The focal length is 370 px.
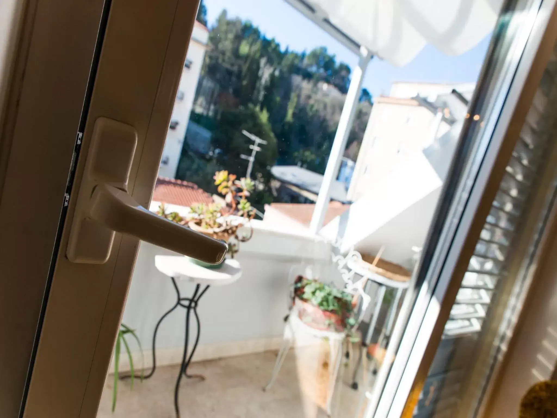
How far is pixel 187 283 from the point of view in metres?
1.17

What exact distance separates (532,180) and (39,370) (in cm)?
123

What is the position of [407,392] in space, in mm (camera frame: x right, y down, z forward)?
(338, 482, 970)

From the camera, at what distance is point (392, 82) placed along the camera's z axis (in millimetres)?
1059

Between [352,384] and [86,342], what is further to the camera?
[352,384]

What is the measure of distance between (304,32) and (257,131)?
0.24 meters

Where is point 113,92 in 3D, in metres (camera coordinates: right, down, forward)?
(-0.13, -0.09, 0.29)

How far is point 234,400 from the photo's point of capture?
47.3 inches

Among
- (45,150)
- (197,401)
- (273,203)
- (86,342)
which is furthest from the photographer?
(197,401)

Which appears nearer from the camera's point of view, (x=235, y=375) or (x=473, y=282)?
(x=473, y=282)

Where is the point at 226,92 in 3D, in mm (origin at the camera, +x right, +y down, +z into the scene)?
(-104, -231, 734)

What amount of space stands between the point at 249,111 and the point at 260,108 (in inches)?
1.2

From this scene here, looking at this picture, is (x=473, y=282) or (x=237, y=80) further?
(x=473, y=282)

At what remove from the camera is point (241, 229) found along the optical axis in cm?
102

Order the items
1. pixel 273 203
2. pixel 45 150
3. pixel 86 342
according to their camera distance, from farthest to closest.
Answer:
pixel 273 203 > pixel 86 342 > pixel 45 150

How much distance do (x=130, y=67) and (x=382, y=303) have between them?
3.63 ft

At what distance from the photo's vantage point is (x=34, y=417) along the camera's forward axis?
0.33 m

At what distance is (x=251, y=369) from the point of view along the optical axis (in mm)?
1290

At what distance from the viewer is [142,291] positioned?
3.41 ft

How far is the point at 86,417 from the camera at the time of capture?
0.36 meters

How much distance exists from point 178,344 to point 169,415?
196 millimetres

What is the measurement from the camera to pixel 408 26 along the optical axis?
1089 mm

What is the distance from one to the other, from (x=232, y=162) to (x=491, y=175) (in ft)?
1.99
